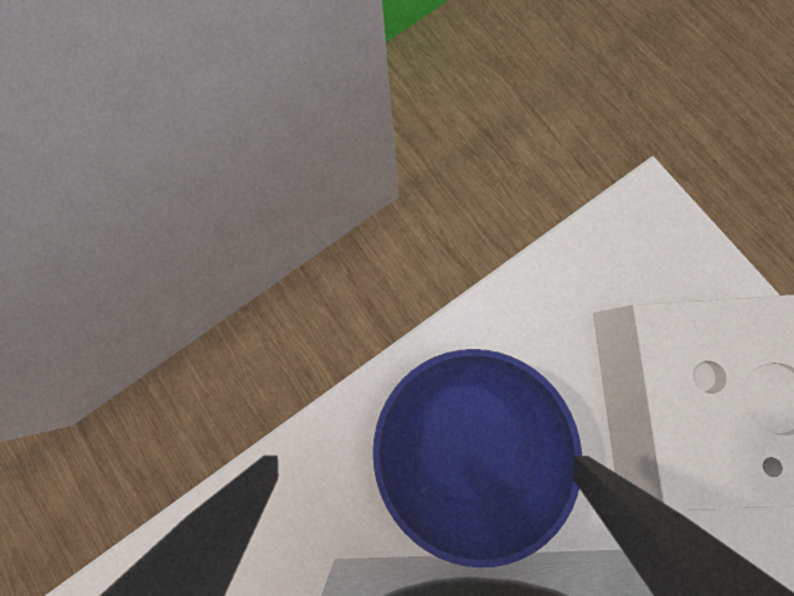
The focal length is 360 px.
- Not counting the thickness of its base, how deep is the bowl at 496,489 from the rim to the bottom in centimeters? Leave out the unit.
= 3.4
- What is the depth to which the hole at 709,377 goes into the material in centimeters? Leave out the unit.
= 0.7
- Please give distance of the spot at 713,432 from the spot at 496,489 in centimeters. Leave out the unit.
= 11.2
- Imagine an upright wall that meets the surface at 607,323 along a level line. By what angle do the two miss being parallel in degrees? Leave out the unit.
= 0
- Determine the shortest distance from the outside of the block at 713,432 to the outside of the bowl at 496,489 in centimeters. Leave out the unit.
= 3.4
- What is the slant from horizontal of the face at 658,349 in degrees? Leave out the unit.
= 0
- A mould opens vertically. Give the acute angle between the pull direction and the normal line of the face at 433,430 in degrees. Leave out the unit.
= 0
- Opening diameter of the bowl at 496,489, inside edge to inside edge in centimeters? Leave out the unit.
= 9.8
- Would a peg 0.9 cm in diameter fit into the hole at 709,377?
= Yes.
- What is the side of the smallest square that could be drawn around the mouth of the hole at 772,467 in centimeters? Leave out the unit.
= 0.9
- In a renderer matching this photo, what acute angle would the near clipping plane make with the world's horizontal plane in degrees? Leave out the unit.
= 8
